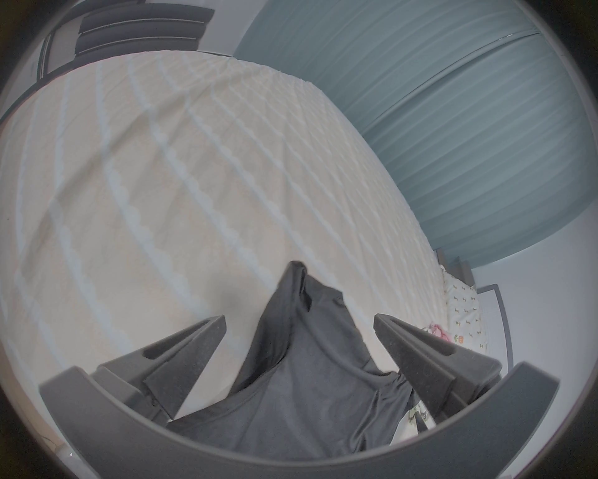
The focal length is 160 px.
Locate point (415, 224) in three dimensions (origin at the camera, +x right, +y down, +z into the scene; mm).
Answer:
(696, -88, 837)

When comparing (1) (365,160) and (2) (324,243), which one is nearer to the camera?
(2) (324,243)

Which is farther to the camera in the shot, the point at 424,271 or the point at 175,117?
the point at 424,271

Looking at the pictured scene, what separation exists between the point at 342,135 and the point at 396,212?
0.40 metres

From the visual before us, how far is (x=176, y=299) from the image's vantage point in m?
0.12

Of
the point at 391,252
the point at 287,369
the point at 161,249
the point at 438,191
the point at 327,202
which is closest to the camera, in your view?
the point at 161,249

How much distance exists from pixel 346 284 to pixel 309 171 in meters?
0.23

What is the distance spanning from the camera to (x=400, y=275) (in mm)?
426

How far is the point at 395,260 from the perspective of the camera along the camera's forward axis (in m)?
0.43

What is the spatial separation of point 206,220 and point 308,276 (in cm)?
14.4

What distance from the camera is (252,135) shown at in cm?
25.9

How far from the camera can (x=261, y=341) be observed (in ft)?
0.48

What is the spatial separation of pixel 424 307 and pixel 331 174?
59.3cm

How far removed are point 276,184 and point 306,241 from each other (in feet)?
0.33

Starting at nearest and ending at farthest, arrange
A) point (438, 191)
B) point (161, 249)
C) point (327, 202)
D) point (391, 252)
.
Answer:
point (161, 249)
point (327, 202)
point (391, 252)
point (438, 191)

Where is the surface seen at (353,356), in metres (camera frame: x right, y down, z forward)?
(0.086, 0.180, 0.208)

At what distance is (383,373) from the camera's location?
0.23 m

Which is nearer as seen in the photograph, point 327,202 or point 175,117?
point 175,117

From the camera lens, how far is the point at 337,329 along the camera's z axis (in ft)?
0.69

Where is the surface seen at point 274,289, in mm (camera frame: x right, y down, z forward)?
(-28, 59, 185)

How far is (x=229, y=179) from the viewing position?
0.653 feet

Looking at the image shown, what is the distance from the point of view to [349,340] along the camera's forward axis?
0.702 ft

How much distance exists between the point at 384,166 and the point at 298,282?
1337mm
